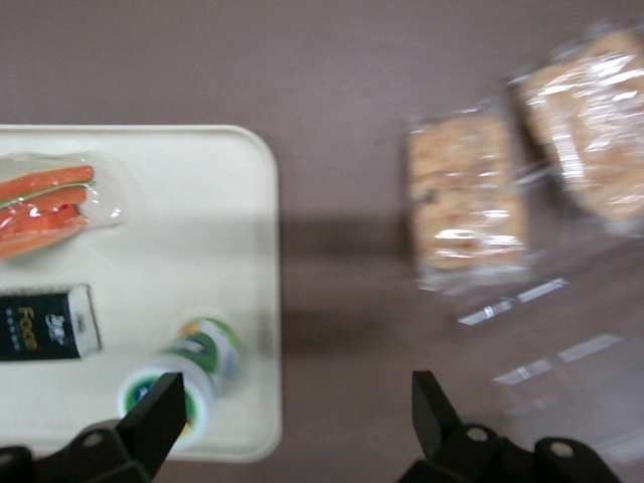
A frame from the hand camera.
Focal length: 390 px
Question: Say which is nearer to the lens: pixel 624,354 or pixel 411,156. Tell me briefly.
Answer: Pixel 411,156, I think.

Question: camera to pixel 350,442 distance pls
In mm, please. A rough figure will do. Tell me briefly.
Answer: That's 325 millimetres.

Question: How far does the camera sit from pixel 430,394 (mm)? A rough figure will do. Tell me briefly.
Answer: Approximately 118 millimetres.

Question: Please identify which of pixel 32,298 and pixel 600,95 is nearest the camera. Tell me briefly.
Answer: Pixel 600,95, I think.

Question: I'd like the distance from the camera to pixel 128,319. In mm, please. A rough figure will do. Tell me briefly.
Answer: 310 millimetres from the camera.

